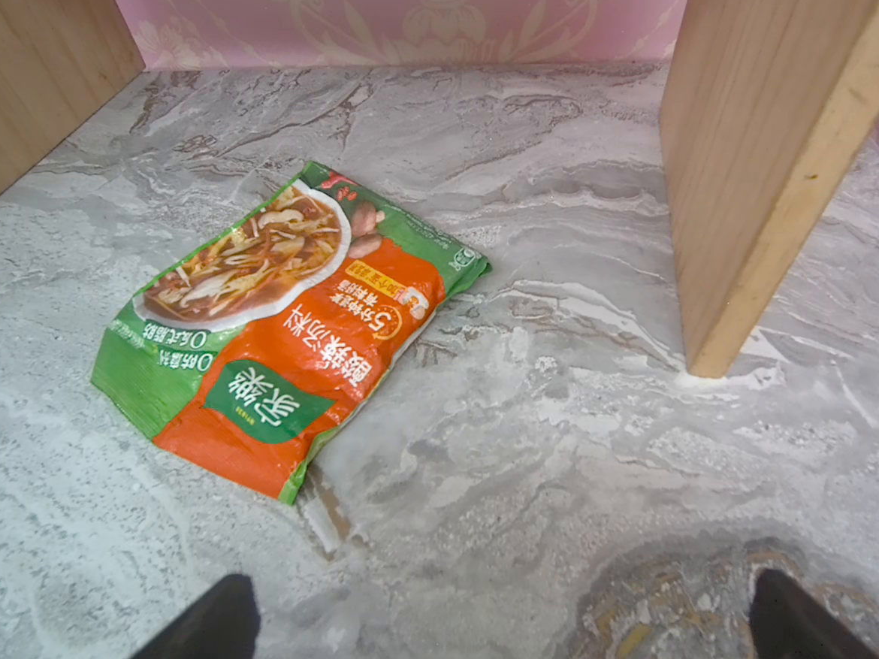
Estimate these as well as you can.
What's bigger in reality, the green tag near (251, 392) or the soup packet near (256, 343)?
the soup packet
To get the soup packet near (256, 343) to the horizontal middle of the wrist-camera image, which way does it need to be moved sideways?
right
